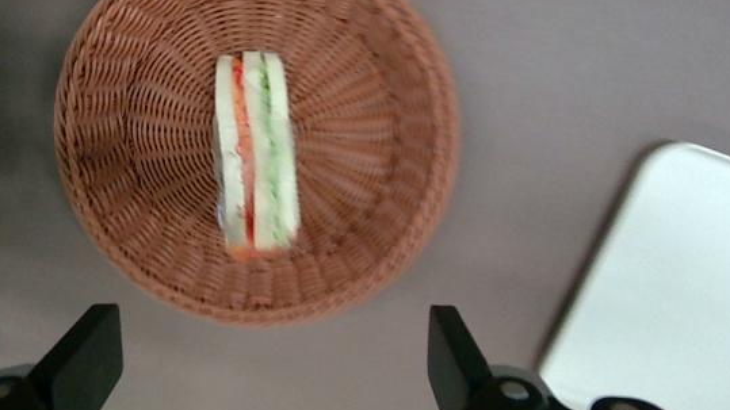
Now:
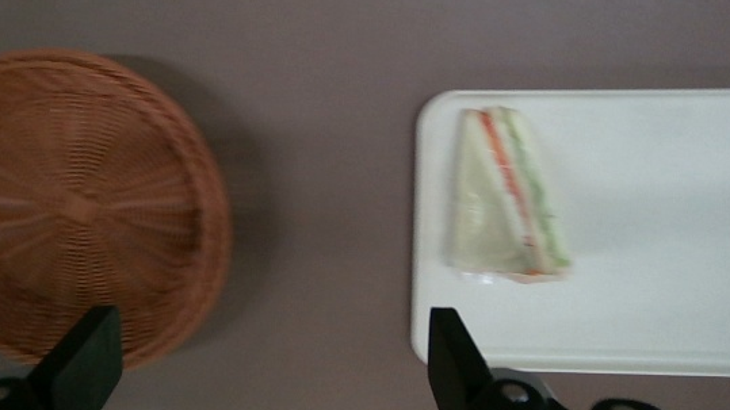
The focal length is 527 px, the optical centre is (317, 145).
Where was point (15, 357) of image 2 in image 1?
[135, 277]
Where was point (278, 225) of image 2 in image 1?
[456, 218]
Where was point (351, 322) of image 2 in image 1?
[484, 337]
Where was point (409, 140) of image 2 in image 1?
[623, 176]
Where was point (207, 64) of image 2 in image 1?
[460, 26]
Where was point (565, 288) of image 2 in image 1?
[700, 364]
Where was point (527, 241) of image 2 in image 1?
out of view
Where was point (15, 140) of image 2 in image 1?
[213, 31]
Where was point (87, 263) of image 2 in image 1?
hidden
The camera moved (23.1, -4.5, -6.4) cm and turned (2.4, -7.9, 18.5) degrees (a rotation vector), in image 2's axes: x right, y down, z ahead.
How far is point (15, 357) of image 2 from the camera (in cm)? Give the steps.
In image 1: (135, 277)
Lens distortion: small
Without the rotation = (135, 277) rotated by (-2.4, 7.9, -18.5) degrees = (263, 335)
Disparity in x = 263 - 15 = 248 px
Pixels from centre = 263 - 317 = -54 px
Depth = (focal length · move right - pixels from centre · move ahead) / disparity = (527 · 23.1 - (-54) · (-6.4)) / 248 = (12173.7 - 345.6) / 248 = 11828.1 / 248 = 47.7 cm
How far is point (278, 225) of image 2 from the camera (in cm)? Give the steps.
In image 1: (456, 218)
Lens distortion: small
Without the rotation = (456, 218) rotated by (-2.4, 7.9, -18.5) degrees = (558, 182)
Disparity in x = 558 - 278 = 280 px
Pixels from centre = 558 - 317 = 241 px
Depth = (focal length · move right - pixels from centre · move ahead) / disparity = (527 · 23.1 - 241 · (-6.4)) / 280 = (12173.7 - (-1542.4)) / 280 = 13716.1 / 280 = 49.0 cm
